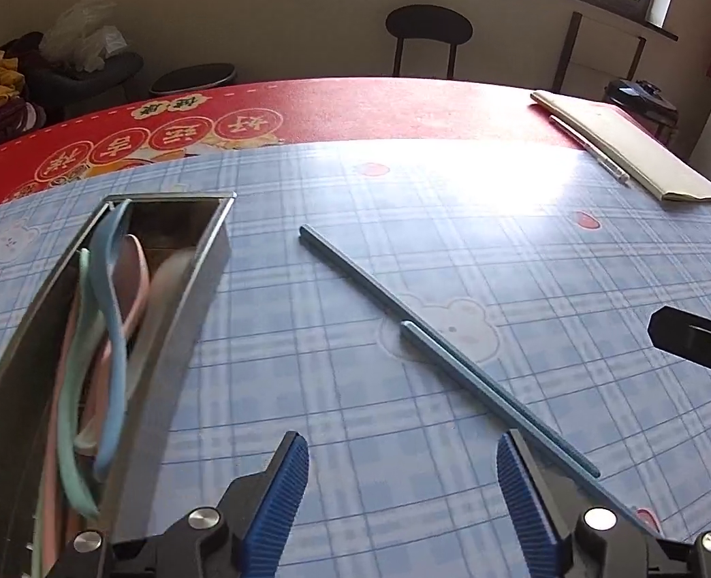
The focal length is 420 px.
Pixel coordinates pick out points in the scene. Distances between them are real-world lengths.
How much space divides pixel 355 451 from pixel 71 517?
13.9cm

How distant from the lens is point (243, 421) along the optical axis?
180 millimetres

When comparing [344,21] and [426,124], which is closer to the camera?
[426,124]

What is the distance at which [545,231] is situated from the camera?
0.29m

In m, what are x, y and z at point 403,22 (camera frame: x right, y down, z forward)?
(0.113, -0.764, 1.013)

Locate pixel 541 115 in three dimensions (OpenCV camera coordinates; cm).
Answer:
(23.7, -23.6, 48.1)

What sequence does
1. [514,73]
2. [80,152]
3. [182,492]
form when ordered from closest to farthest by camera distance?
[182,492] < [80,152] < [514,73]

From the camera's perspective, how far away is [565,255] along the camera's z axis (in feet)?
0.90

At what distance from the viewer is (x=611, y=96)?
1.05 meters

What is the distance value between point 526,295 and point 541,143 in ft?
0.84

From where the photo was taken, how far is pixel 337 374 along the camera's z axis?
0.658ft

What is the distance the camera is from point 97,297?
17.1 cm

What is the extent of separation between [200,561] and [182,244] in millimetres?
225

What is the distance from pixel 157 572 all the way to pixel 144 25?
4.244ft

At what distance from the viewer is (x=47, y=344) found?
179mm

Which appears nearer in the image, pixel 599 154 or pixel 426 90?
pixel 599 154

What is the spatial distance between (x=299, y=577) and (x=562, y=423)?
0.466 ft

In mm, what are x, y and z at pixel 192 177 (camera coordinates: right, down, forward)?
(-137, -95, 325)

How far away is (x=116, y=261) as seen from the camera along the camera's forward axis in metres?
0.19

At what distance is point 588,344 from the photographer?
218mm

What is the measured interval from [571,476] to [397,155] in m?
0.29

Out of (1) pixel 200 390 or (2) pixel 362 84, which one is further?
(2) pixel 362 84

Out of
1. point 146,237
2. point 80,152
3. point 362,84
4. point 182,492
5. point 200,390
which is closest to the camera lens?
point 182,492
